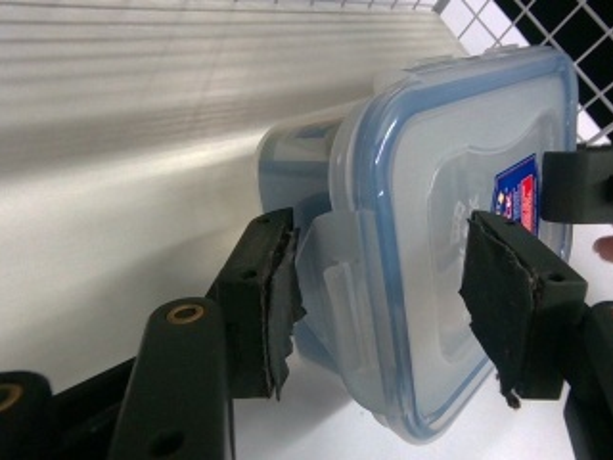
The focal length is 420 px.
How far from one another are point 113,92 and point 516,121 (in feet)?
0.458

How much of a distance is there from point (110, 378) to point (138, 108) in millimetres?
115

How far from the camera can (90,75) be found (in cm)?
15.6

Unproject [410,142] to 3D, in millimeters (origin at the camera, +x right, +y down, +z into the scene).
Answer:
(23, -19, 88)

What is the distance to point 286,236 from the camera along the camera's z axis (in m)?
0.094

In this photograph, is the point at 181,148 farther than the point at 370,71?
No

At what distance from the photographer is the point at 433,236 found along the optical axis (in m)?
0.098

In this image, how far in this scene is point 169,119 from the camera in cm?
16.1

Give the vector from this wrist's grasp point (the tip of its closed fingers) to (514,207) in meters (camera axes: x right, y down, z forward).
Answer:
(0.050, -0.015, 0.022)

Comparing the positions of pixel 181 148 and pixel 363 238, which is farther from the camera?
pixel 181 148

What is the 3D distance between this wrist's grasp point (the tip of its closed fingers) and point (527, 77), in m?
0.076

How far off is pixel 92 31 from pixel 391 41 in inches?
6.91

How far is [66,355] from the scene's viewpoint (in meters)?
0.112

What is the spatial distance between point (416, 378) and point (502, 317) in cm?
3.0

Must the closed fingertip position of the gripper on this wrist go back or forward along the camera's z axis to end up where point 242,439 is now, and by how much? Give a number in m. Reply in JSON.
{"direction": "forward", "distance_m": 0.019}

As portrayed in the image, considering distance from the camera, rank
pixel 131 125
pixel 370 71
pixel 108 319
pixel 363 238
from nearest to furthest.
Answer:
1. pixel 363 238
2. pixel 108 319
3. pixel 131 125
4. pixel 370 71

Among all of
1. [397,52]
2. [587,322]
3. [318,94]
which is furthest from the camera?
[397,52]

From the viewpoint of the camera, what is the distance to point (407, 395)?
0.095 metres

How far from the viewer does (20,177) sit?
0.422 feet

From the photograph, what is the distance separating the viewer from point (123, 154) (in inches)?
5.76

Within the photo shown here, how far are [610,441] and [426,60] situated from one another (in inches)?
10.42

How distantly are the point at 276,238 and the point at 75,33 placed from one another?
0.131 meters

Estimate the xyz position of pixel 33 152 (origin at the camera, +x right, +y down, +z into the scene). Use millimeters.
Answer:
(-83, -24, 134)

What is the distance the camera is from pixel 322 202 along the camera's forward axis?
0.100 meters

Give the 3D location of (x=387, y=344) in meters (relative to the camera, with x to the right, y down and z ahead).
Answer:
(0.018, 0.025, 0.092)

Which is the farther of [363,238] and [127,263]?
[127,263]

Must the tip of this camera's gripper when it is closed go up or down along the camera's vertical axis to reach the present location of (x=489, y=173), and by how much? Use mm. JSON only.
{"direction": "up", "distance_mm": 24}
